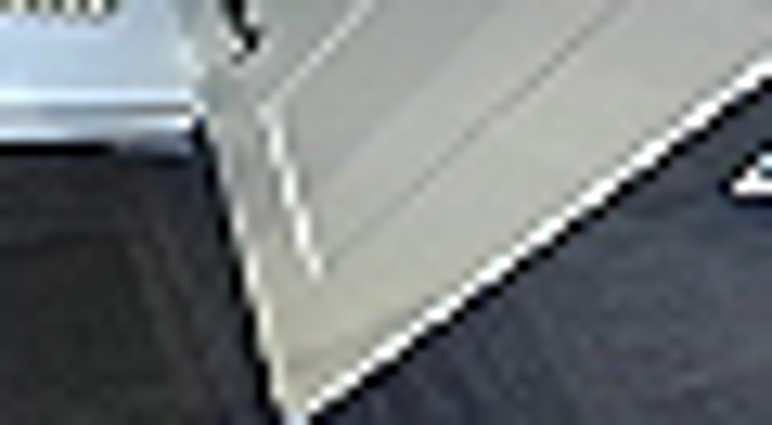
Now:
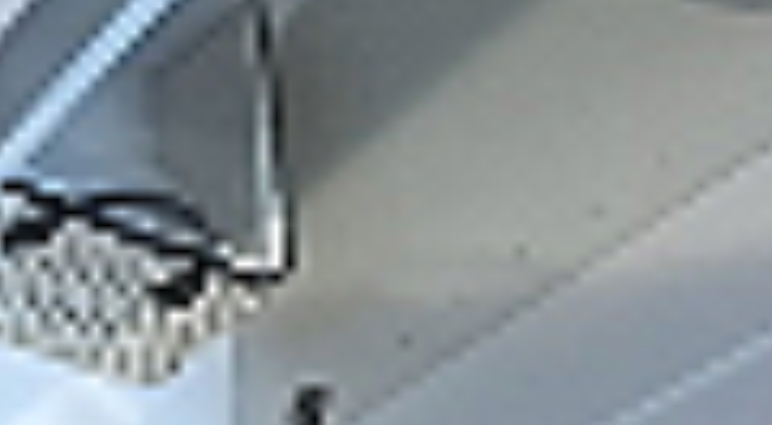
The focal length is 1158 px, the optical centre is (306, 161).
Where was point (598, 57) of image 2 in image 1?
out of view
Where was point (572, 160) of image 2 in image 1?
out of view
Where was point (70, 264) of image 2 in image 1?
out of view
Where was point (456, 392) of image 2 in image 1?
out of view
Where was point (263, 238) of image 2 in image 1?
out of view
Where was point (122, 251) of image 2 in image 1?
out of view
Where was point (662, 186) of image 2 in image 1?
out of view
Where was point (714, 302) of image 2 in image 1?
out of view
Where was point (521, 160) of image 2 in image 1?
out of view
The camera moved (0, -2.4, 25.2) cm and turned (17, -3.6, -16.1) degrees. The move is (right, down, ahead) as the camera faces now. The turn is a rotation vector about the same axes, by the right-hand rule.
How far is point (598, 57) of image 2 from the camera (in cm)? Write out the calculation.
Same point in image 1: out of view, so can't triangulate
Depth: about 83.6 cm
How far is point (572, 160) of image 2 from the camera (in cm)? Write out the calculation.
Same point in image 1: out of view, so can't triangulate
Depth: about 83.0 cm
